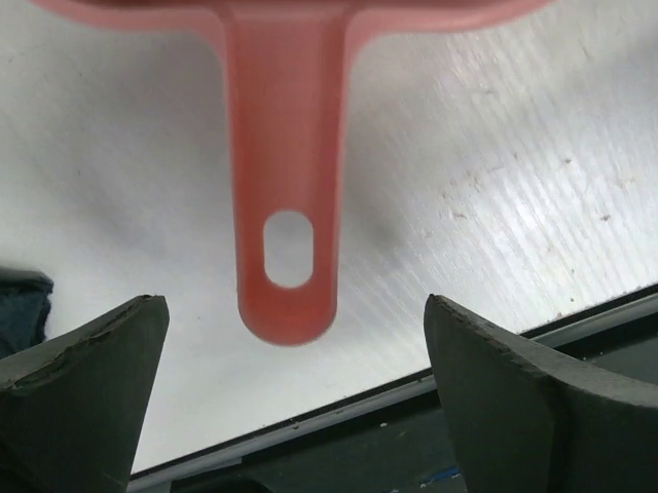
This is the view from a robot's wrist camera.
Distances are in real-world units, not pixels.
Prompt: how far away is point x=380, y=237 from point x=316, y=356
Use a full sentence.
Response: The actual distance between point x=316, y=356 and point x=380, y=237 is close to 7.0 cm.

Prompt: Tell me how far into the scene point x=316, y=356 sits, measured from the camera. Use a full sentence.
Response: From the viewpoint of this photo, point x=316, y=356 is 20.1 cm away.

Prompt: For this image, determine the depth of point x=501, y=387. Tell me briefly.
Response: Measured from the camera, point x=501, y=387 is 9.3 cm away.

